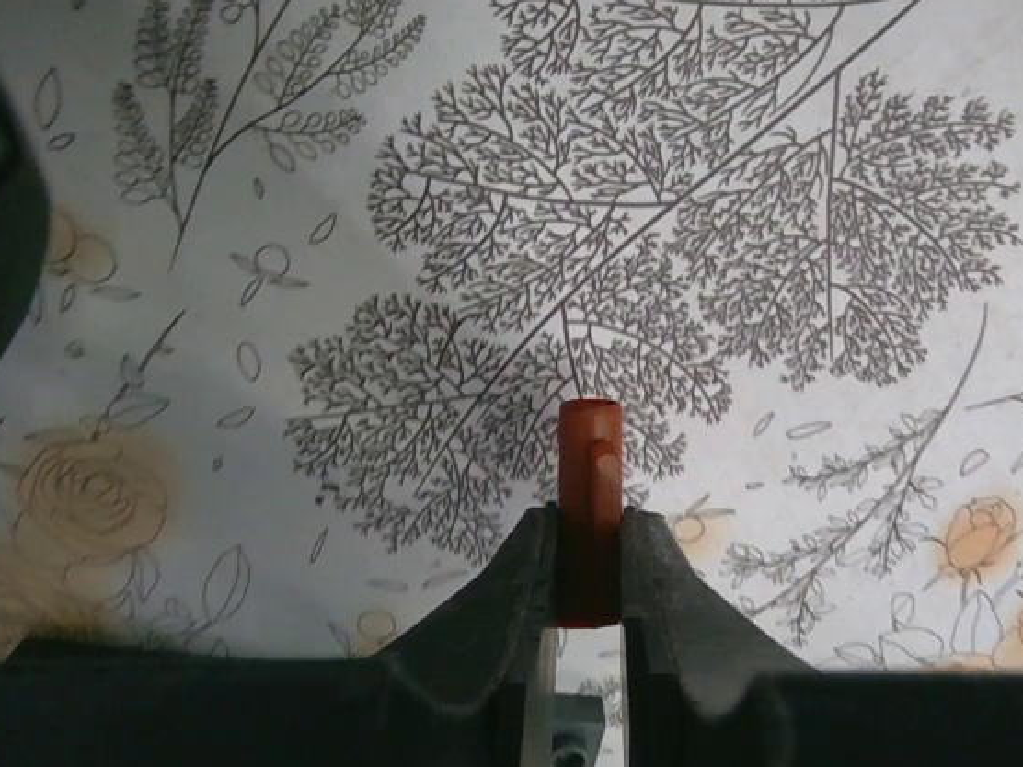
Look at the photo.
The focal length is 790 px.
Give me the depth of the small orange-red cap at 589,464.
Approximately 5.1 in.

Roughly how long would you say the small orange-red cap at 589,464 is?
Approximately 1.5 in.

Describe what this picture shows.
A dark gripper holds a small orange-red cylindrical object, possibly a cap, above a pale surface printed with line-drawn leaves, branches and orange flowers.

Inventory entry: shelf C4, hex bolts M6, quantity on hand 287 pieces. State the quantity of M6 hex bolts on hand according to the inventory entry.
There are 287 pieces on hand.

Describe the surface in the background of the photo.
It is a pale whitish surface with a botanical print of dark branches, leaves and soft orange flowers.

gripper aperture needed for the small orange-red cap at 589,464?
Approximately 0.4 in.

